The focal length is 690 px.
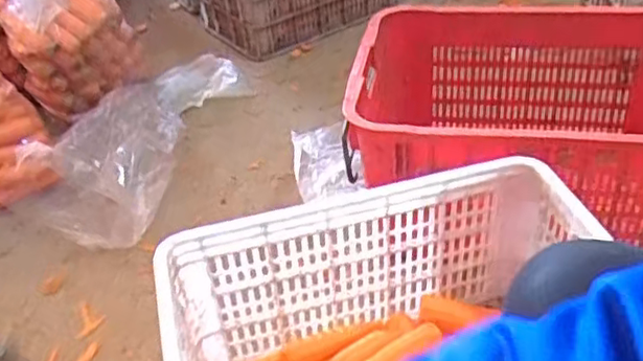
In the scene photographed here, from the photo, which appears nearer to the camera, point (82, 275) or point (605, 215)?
point (605, 215)

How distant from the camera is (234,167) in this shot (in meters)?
1.559

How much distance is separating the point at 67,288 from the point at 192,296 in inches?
17.67

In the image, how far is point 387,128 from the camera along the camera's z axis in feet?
3.408

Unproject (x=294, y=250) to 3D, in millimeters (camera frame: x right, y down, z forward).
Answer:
(-37, 95, 942)

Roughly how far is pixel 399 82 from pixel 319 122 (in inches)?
12.15

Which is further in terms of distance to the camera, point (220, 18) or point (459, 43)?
point (220, 18)

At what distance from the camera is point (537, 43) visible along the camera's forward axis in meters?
1.400

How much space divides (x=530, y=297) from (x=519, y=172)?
50.3cm

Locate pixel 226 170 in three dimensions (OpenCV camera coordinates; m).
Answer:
(-0.212, -0.023, 1.553)

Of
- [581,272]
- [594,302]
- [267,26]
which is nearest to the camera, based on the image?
[594,302]

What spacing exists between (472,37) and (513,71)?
0.373 ft

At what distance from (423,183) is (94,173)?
27.61 inches

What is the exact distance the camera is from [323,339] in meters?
1.024

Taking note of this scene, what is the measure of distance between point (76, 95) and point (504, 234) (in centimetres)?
112.9

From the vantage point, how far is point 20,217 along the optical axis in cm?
144.9

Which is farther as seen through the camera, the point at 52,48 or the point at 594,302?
the point at 52,48

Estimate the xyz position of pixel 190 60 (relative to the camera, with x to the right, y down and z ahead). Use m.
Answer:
(-0.387, -0.356, 2.065)

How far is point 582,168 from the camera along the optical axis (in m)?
1.020

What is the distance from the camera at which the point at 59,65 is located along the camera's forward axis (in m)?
1.637

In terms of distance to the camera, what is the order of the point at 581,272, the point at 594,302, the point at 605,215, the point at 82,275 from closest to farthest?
the point at 594,302 → the point at 581,272 → the point at 605,215 → the point at 82,275

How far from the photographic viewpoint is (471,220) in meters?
1.008

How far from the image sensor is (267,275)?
0.963m
